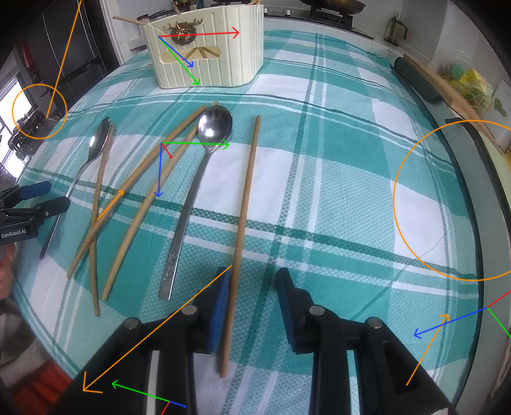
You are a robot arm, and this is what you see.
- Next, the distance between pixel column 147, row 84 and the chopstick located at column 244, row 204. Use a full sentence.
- A string stretched from pixel column 147, row 84 to the chopstick located at column 244, row 204 would measure 32.9 cm.
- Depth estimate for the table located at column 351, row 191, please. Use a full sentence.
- The depth of the table located at column 351, row 191 is 15.0 cm.
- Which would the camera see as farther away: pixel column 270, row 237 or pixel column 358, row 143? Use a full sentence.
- Out of pixel column 270, row 237 and pixel column 358, row 143, the one further from the camera is pixel column 358, row 143.
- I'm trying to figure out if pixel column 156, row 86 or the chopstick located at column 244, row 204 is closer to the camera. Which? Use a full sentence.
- Of pixel column 156, row 86 and the chopstick located at column 244, row 204, the one in front from the camera's view is the chopstick located at column 244, row 204.
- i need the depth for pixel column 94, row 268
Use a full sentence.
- The estimated depth of pixel column 94, row 268 from the camera is 12.2 cm.
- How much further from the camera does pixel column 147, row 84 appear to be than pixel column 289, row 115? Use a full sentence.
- Subtracting the depth of pixel column 289, row 115 from that of pixel column 147, row 84 gives 6.6 cm.
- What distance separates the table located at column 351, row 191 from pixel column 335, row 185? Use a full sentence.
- The vector from the table located at column 351, row 191 to pixel column 335, row 185 has a length of 1.6 cm.
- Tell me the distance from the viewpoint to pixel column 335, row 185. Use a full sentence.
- The distance between the camera and pixel column 335, row 185 comes out to 15.4 cm.
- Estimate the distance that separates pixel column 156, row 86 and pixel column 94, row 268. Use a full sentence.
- The distance separating pixel column 156, row 86 and pixel column 94, row 268 is roughly 30.1 cm.
